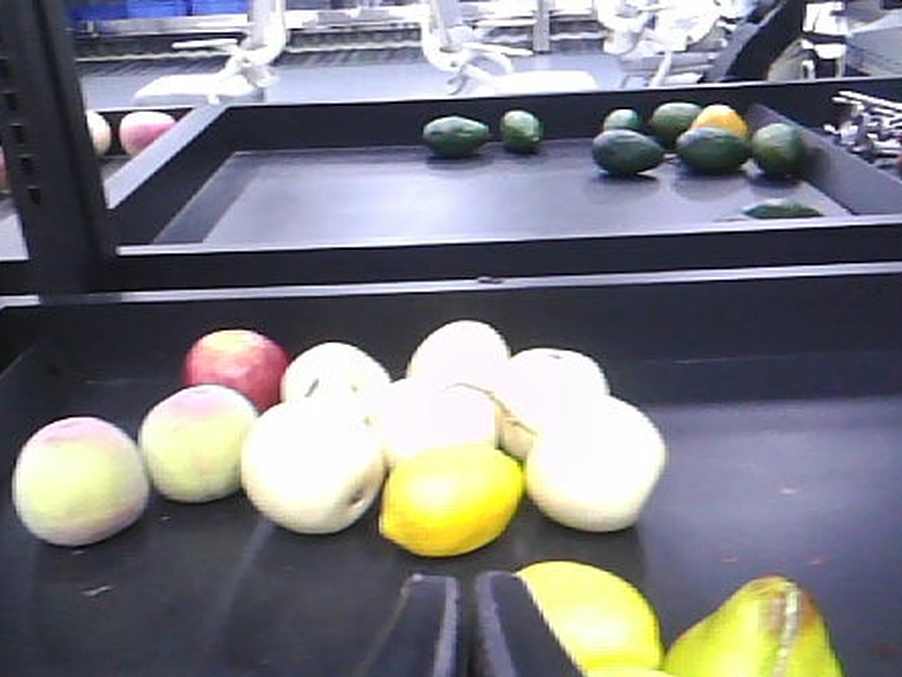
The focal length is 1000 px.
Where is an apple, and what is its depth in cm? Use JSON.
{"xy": [82, 487], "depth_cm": 60.2}
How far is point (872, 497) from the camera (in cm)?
63.6
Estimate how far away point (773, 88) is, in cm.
154.2
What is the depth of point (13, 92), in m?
0.781
